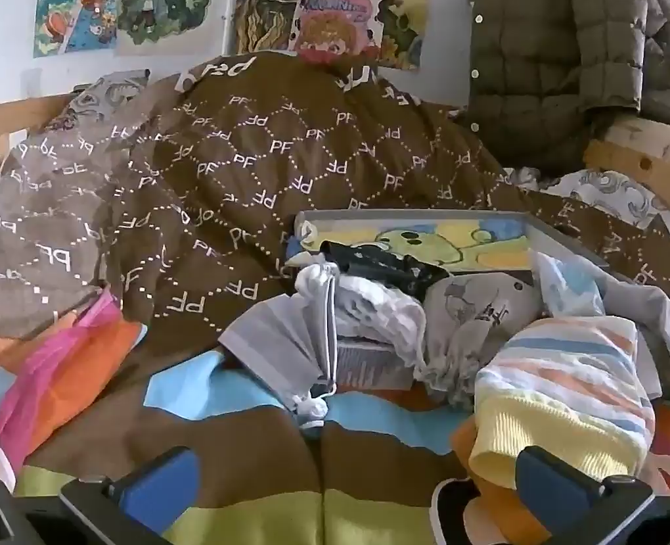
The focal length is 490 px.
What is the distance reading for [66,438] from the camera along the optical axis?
0.207m

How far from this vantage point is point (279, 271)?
521 mm

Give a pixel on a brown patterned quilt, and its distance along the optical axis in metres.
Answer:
(221,175), 0.666 metres

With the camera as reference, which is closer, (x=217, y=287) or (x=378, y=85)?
(x=217, y=287)

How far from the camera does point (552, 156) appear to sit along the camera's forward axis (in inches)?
37.27

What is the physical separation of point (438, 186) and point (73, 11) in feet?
3.551

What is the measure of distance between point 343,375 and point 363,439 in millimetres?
97

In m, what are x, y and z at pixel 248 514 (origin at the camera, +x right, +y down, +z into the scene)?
(-0.042, 0.113, 0.210)

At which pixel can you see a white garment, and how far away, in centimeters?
(385, 306), 37.0 centimeters

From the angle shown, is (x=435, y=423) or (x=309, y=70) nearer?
(x=435, y=423)

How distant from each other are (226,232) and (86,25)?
0.981 meters

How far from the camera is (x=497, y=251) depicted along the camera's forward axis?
2.166 feet

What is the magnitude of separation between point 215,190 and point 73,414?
0.454 metres

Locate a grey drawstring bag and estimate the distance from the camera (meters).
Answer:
[286, 339], 0.330 meters

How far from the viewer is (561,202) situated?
2.514ft

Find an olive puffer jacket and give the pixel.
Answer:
(569,43)

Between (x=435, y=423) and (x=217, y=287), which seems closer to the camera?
(x=435, y=423)

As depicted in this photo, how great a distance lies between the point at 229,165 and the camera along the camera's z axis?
69.1 cm

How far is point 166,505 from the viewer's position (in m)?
0.107

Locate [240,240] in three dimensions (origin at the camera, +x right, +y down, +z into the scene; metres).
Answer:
(-0.109, -0.037, 0.562)

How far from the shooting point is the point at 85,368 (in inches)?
9.93

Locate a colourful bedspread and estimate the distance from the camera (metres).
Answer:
(286, 457), 0.246 metres

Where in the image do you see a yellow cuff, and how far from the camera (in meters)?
(522, 432), 0.234 meters
